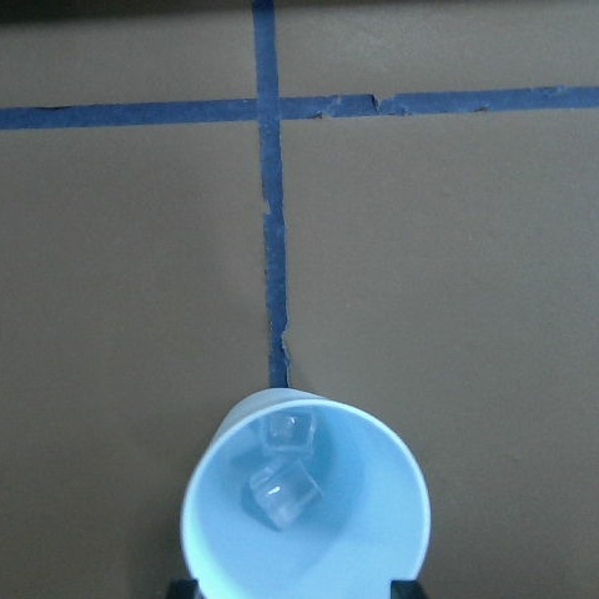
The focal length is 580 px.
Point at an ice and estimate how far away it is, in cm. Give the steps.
Location: (283, 487)
Opposite edges: (266, 465), (302, 512)
Apparent span = √((302 - 266)² + (512 - 465)²) = 59 px
Real span ≈ 2.5 cm
Depth = focal length · real span / apparent span = 580 · 2.5 / 59 = 24.6 cm
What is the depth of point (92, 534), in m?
0.26
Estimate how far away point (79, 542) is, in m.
0.26
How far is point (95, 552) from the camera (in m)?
0.26
